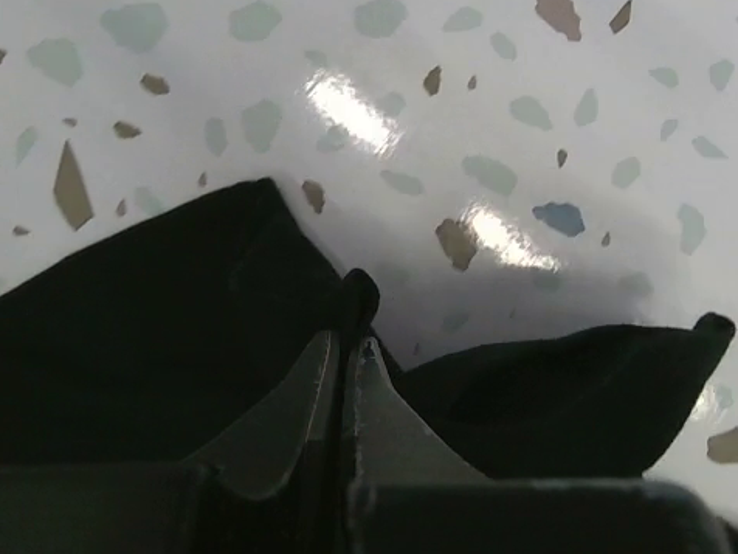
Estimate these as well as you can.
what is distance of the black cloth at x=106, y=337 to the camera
The black cloth at x=106, y=337 has a depth from the camera of 23.4 centimetres.

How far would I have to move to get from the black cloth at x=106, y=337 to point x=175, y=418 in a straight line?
The straight-line distance between the black cloth at x=106, y=337 and point x=175, y=418 is 4.1 centimetres.

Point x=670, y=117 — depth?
The picture puts point x=670, y=117 at a depth of 21.2 centimetres.

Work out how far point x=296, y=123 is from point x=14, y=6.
The 3D distance between point x=296, y=123 and point x=14, y=6 comes to 11.4 centimetres.

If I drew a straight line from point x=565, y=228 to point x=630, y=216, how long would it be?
The real-world distance between point x=565, y=228 and point x=630, y=216 is approximately 2.4 centimetres.

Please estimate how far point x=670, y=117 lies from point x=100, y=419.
The distance of point x=670, y=117 from point x=100, y=419 is about 24.4 centimetres.

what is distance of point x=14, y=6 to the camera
The picture puts point x=14, y=6 at a depth of 22.0 centimetres.

